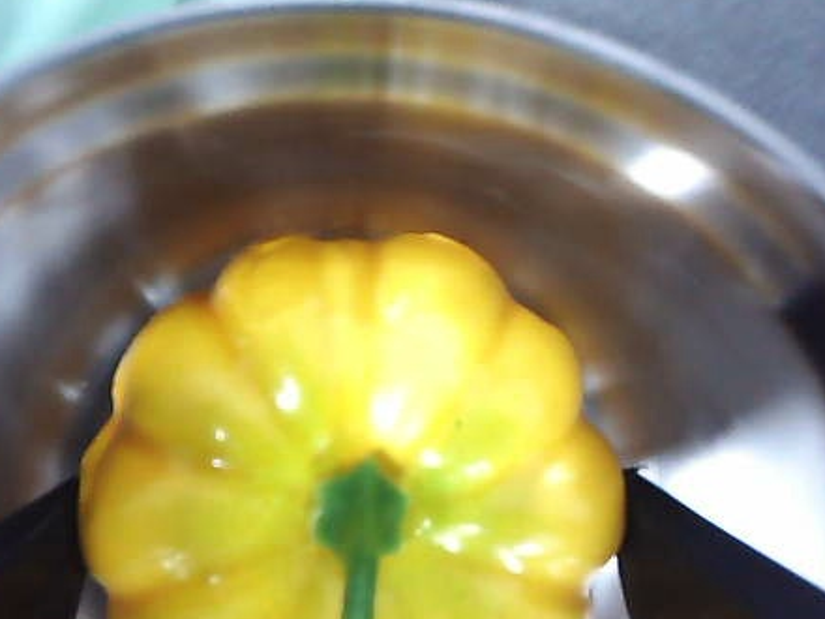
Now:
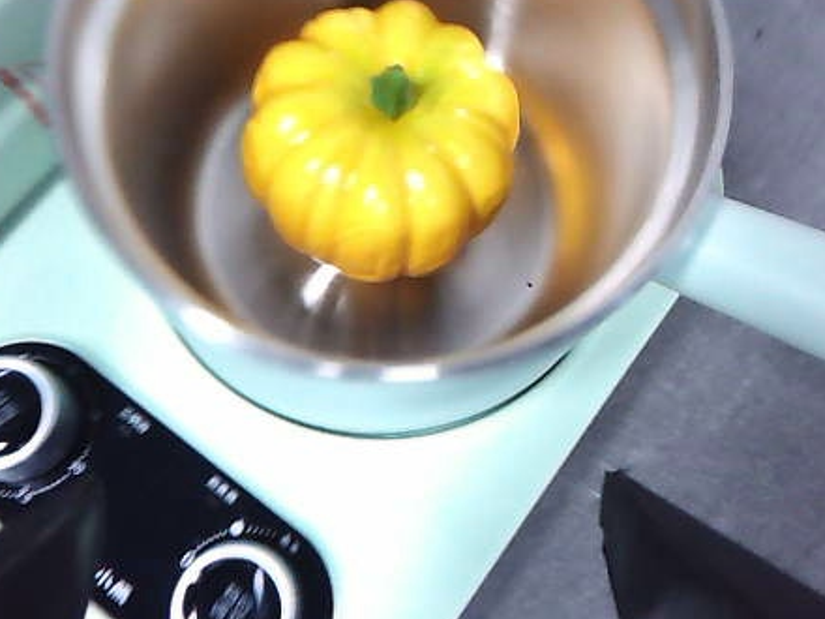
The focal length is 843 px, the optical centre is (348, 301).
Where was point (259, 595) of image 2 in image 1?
out of view
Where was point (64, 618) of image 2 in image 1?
on the gripper
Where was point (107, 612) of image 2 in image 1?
out of view
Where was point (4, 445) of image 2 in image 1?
out of view
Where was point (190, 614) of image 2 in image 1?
out of view
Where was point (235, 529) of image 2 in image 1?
out of view
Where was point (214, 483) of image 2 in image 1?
out of view
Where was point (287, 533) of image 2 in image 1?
out of view
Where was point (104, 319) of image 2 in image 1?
out of view
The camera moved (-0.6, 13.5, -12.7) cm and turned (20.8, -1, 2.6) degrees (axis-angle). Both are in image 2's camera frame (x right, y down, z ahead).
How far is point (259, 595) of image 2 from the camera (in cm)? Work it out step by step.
Match in image 1: out of view, so can't triangulate
Depth by eye ≈ 22.1 cm
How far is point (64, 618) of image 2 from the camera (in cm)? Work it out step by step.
Match in image 1: it moves with the camera, so can't triangulate
Depth by eye ≈ 10.8 cm
